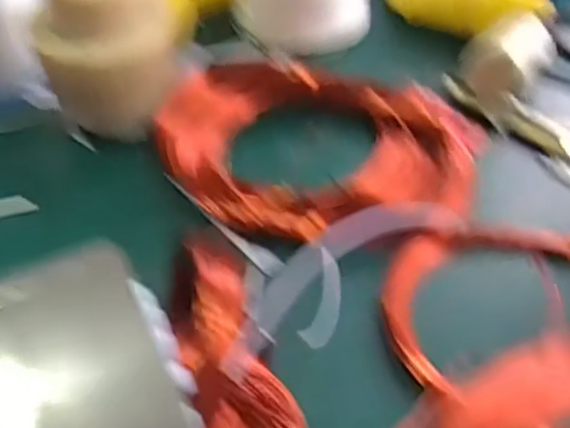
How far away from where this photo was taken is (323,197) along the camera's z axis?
1.606 ft

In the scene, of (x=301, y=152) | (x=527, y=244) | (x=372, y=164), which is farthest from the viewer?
(x=301, y=152)

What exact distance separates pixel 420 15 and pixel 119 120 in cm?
32.9

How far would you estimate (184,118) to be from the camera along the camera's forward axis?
0.530 m

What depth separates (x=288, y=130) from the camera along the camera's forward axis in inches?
24.76

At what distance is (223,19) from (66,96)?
208 millimetres

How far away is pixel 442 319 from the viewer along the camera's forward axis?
512 millimetres

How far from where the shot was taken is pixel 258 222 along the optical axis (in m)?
0.502

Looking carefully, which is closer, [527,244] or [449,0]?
[527,244]

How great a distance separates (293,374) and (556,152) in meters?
0.289

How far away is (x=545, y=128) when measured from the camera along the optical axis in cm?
57.1

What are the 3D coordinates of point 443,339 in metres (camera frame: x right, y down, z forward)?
(0.121, 0.098, 0.515)

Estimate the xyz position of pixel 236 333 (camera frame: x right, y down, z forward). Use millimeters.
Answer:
(-18, 45, 248)

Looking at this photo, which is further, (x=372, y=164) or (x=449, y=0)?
(x=449, y=0)

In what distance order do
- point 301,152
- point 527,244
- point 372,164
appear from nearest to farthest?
1. point 527,244
2. point 372,164
3. point 301,152

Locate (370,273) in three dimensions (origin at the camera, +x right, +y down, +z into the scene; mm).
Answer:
(57, 42, 458)

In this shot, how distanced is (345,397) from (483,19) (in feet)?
1.287

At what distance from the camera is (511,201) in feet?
1.877

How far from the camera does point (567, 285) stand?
0.485 metres

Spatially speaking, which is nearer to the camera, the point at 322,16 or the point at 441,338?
the point at 441,338

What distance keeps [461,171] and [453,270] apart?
0.078 metres

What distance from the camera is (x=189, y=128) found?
1.731ft

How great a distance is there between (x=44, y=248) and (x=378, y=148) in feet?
0.938
